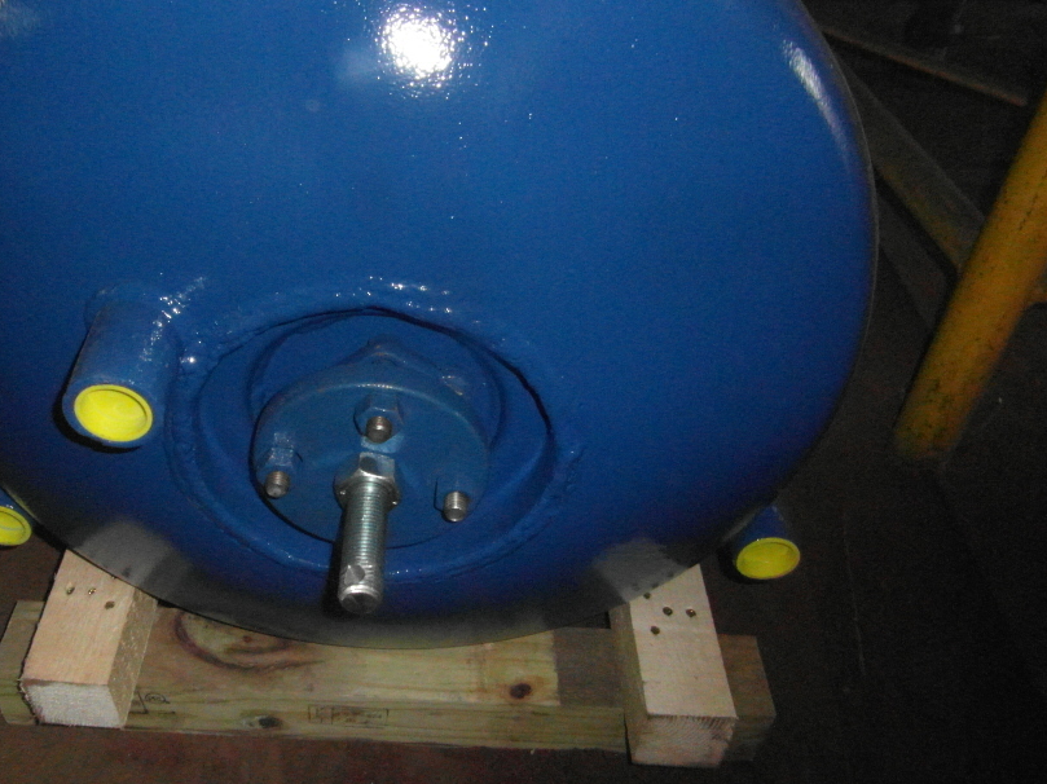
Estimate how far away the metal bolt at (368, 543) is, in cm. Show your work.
Opposite edges: (374, 459), (349, 612)
True span ≈ 10.8 cm
Span in pixels = √((374 - 349)² + (612 - 459)²) = 155 px
Focal length ≈ 920 px
Distance from the camera = focal length · true span / span in pixels = 920 · 10.8 / 155 = 64.1 cm
